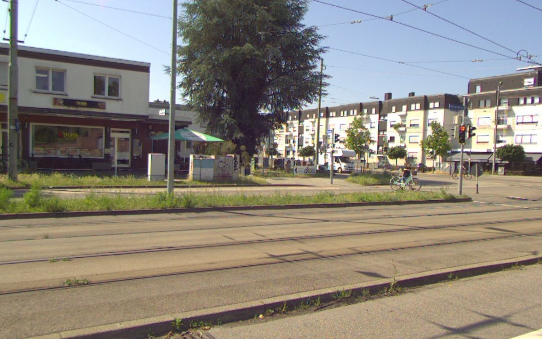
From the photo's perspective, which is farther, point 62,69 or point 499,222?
point 62,69

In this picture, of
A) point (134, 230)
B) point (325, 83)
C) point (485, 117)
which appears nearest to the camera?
point (134, 230)

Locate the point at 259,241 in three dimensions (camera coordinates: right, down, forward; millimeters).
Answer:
(-219, 1200, 7619)

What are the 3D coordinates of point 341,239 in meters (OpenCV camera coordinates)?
(1.30, 1.26, 8.41)

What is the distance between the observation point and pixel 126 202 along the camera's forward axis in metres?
10.9

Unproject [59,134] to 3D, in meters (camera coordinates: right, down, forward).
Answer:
(-13.41, -2.17, 27.12)

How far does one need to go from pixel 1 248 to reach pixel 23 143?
22.7m

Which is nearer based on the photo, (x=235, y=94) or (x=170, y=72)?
(x=170, y=72)

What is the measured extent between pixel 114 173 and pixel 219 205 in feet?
47.3

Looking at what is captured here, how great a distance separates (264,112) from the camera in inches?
1605

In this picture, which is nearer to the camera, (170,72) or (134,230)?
(134,230)

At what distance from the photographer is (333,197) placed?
14.9 metres

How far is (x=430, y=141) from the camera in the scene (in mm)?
66678

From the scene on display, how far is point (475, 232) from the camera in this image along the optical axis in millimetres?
9958

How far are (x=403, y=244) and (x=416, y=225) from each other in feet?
8.88

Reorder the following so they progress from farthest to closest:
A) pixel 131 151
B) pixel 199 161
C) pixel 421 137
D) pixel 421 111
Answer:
pixel 421 111 > pixel 421 137 > pixel 131 151 > pixel 199 161

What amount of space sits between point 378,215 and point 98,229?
7.20 m

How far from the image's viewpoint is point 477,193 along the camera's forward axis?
67.8ft

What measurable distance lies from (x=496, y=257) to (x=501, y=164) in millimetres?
71678

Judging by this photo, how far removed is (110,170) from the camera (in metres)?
26.5

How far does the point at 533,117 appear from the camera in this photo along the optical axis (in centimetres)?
6755

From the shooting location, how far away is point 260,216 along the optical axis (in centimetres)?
1072

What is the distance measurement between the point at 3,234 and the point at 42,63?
67.2 feet
